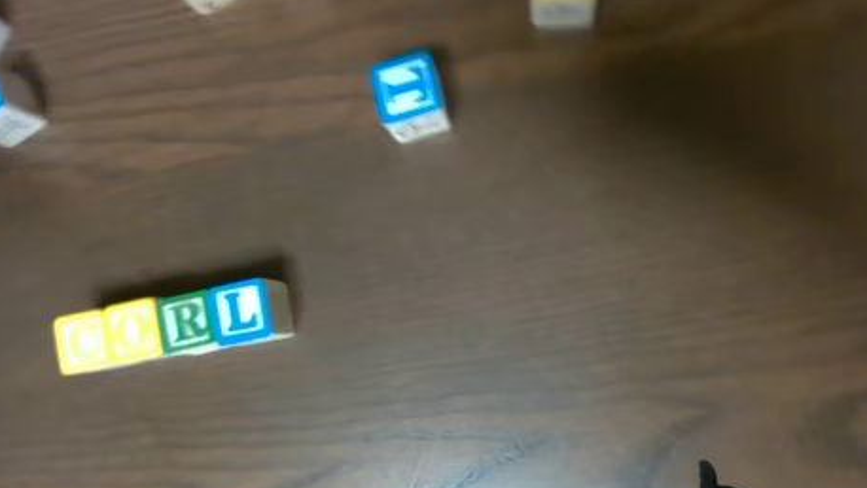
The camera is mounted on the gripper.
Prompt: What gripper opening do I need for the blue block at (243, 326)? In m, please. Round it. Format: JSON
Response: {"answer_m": 0.03}

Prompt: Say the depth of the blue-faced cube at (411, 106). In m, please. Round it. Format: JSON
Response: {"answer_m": 0.29}

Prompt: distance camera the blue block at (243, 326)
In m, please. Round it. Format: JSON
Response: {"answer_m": 0.31}

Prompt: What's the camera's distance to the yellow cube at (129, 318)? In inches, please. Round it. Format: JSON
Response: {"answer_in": 12}

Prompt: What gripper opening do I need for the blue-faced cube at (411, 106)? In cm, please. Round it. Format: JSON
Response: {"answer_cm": 3}

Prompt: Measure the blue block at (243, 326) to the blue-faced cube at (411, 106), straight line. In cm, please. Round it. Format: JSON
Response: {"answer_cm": 14}

